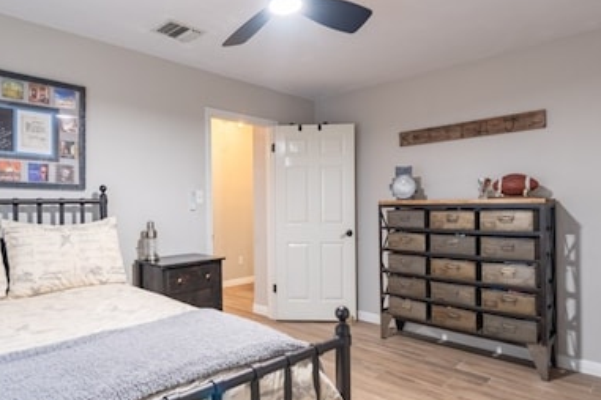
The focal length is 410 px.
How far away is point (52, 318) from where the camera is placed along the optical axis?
5.57ft

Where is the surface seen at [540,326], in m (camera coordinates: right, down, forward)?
(1.68, 0.91, 3.17)

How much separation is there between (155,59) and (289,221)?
2113 millimetres

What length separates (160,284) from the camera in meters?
2.89

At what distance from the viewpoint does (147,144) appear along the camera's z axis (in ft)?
10.8

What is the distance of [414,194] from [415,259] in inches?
26.8

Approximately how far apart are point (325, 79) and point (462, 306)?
243 cm

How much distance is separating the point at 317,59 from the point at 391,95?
1.07 m

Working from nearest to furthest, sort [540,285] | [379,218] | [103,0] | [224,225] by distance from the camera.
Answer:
[103,0]
[540,285]
[379,218]
[224,225]

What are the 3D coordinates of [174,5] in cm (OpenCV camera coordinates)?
(-81, -123, 254)

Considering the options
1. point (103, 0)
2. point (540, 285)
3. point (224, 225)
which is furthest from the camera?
point (224, 225)

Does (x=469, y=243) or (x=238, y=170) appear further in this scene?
(x=238, y=170)

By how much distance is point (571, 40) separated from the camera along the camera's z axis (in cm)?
337

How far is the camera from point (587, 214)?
3.34 meters

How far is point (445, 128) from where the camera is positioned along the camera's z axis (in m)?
3.98

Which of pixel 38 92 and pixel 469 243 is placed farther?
pixel 469 243

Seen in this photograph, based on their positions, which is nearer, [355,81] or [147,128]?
[147,128]

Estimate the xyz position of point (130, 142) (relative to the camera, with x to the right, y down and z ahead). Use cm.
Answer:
(-138, -46, 317)

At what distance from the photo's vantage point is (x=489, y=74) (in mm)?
3760

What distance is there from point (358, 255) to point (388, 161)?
106 centimetres

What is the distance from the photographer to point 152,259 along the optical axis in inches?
121

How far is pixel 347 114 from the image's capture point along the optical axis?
4.69 meters

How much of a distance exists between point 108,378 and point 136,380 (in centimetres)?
8
